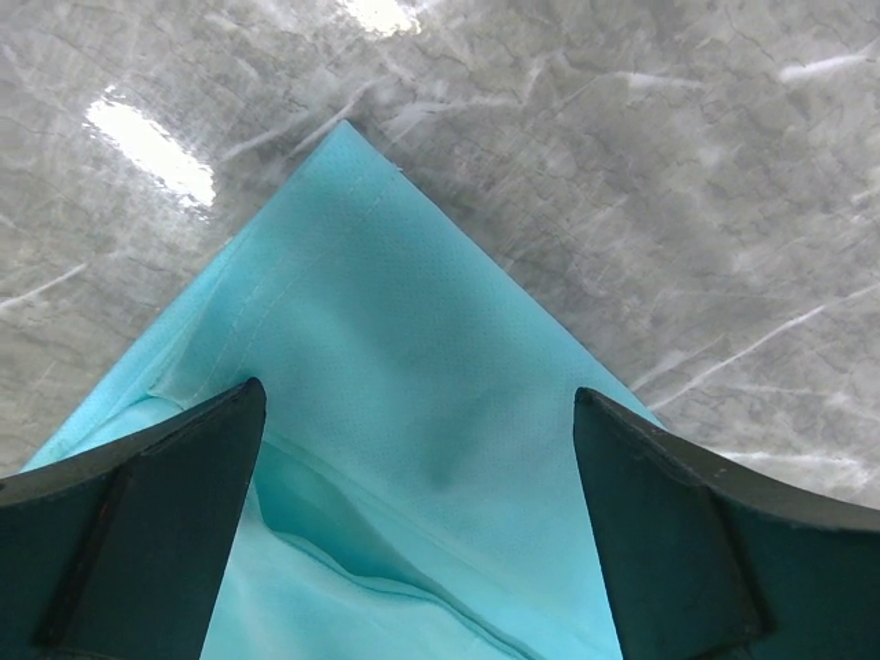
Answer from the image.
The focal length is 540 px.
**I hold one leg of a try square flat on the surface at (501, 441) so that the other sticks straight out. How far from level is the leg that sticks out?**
around 87 degrees

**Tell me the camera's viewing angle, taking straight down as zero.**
around 25 degrees

